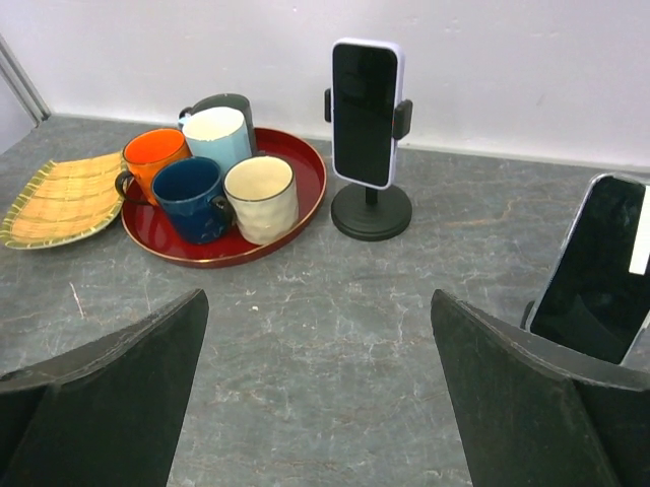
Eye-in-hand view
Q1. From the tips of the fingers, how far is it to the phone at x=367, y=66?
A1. 0.295 metres

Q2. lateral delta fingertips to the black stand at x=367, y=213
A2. right 0.064 metres

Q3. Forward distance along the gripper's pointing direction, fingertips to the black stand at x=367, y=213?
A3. 0.301 metres

